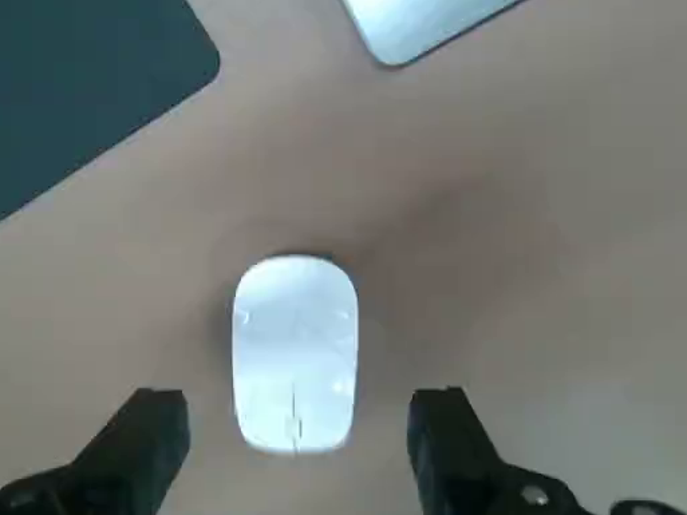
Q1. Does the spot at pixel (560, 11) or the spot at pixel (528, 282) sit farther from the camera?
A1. the spot at pixel (528, 282)

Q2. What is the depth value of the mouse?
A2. 24.4 cm

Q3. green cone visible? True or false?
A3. false

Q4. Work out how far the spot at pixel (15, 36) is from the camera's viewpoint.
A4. 20.5 cm

